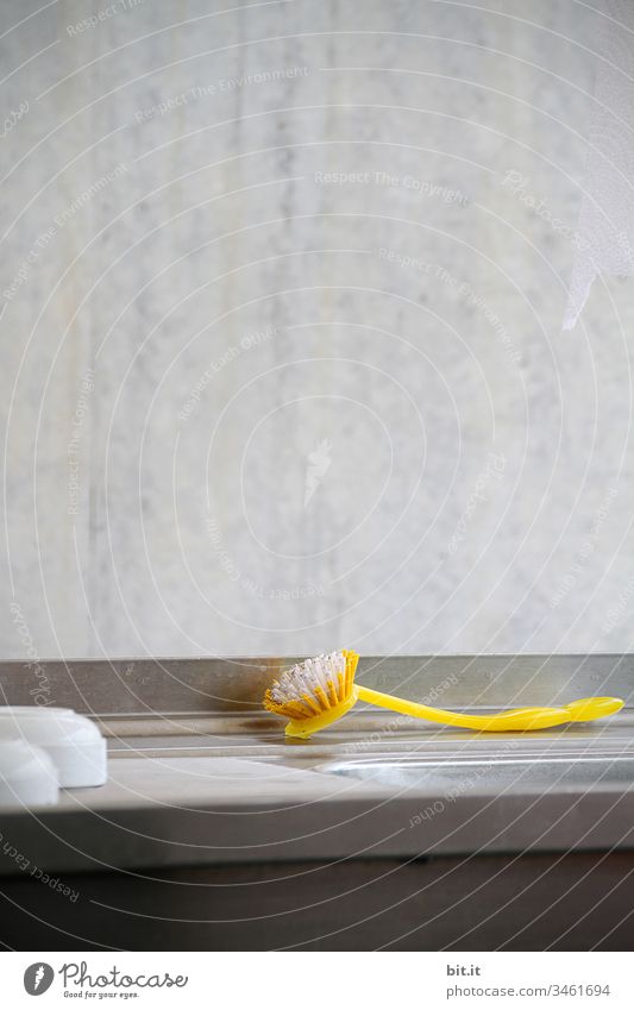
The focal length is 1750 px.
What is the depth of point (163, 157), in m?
1.296
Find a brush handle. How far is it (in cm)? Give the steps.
Pixel: (498, 717)
Opposite edges: (358, 696), (617, 710)
Apparent size = √((617 − 358)² + (710 − 696)²) = 259 px
Real size ≈ 19.1 cm
Distance from the camera = focal length × real size ÷ apparent size = 1750 × 19.1 ÷ 259 = 129.1 cm
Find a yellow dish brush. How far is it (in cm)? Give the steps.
Pixel: (339, 695)
Opposite edges: (268, 691), (617, 709)
Apparent size = √((617 − 268)² + (709 − 691)²) = 349 px
Real size ≈ 24.7 cm
Distance from the camera = focal length × real size ÷ apparent size = 1750 × 24.7 ÷ 349 = 123.9 cm
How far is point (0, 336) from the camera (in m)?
1.266
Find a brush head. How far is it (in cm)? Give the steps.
Pixel: (314, 692)
Opposite edges: (277, 714), (358, 659)
Apparent size = √((358 − 277)² + (714 − 659)²) = 98 px
Real size ≈ 6.9 cm
Distance from the camera = focal length × real size ÷ apparent size = 1750 × 6.9 ÷ 98 = 123.2 cm
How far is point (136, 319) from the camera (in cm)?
129.1
